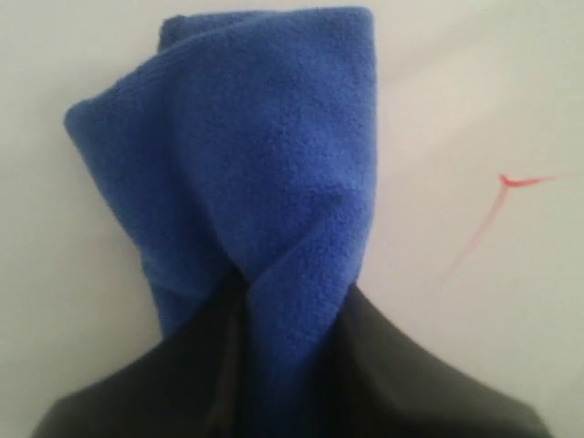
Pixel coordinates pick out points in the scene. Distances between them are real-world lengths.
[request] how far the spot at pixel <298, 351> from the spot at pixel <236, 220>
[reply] About 33 millimeters.
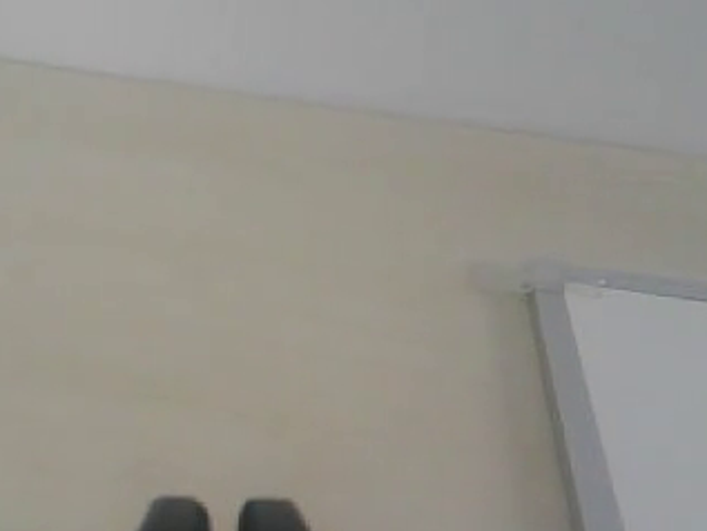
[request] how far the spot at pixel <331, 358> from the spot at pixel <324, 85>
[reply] About 264 millimeters.
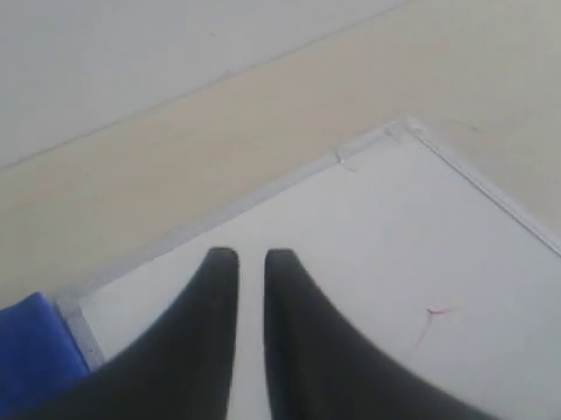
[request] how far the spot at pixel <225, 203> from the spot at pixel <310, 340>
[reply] About 485 millimeters.
